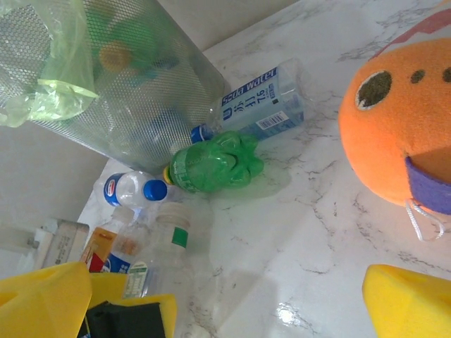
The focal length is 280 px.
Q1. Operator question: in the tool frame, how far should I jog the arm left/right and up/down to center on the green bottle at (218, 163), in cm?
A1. 0.9 to the left, 3.8 down

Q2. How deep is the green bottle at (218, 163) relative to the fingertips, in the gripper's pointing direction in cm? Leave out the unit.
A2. 18.9

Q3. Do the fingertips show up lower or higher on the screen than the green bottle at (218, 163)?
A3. lower

